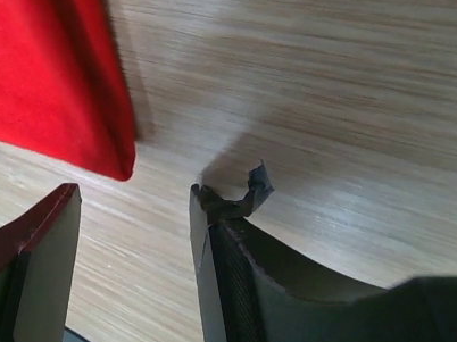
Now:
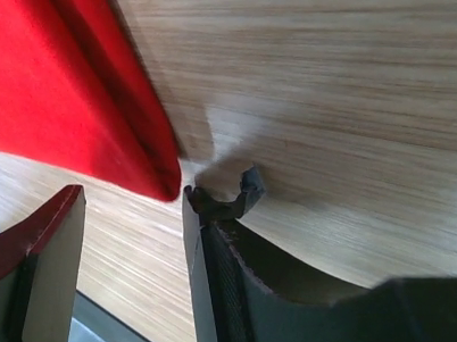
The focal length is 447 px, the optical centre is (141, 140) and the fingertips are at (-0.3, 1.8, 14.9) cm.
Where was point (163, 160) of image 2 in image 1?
[122, 143]
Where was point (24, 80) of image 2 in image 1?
out of view
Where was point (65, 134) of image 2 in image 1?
[19, 110]
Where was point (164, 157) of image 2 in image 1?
[123, 140]
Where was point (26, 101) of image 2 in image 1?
out of view
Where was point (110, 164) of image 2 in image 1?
[70, 144]
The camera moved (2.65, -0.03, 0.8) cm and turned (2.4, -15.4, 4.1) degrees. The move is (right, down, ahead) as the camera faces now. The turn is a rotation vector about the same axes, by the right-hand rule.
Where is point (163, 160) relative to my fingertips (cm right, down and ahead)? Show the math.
In image 1: (122, 143)
Lens distortion: small
Corrected for the turn = (122, 143) rotated by (-2.4, 15.4, -4.1) degrees = (245, 159)
Disparity in x = 245 - 163 = 82 px
Pixels from centre = 245 - 141 = 104 px
Depth = (focal length * move right - pixels from centre * move ahead) / disparity = (447 * 2.65 - 104 * 0.8) / 82 = (1184.55 - 83.2) / 82 = 1101.35 / 82 = 13.4 cm
Right of the camera = (x - centre x) * depth / focal length = (163 - 141) * 13.4 / 447 = 0.7 cm
Down from the camera = (y - centre y) * depth / focal length = (160 - 140) * 13.4 / 447 = 0.6 cm
From the fingertips = (right, down, depth) - fingertips = (0.7, 0.6, 13.4) - (-0.3, 1.8, 14.9) = (1.0, -1.2, -1.5) cm
If I closed now, would that point be between the fingertips? no
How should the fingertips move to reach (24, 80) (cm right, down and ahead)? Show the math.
In image 1: out of view, so can't triangulate
Depth by eye ≈ 15.3 cm
Right of the camera = (x - centre x) * depth / focal length = (24 - 141) * 15.3 / 447 = -4.0 cm
Down from the camera = (y - centre y) * depth / focal length = (80 - 140) * 15.3 / 447 = -2.1 cm
From the fingertips = (right, down, depth) - fingertips = (-4.0, -2.1, 15.3) - (-0.3, 1.8, 14.9) = (-3.7, -3.9, 0.4) cm
If I closed now, would that point be between the fingertips? no
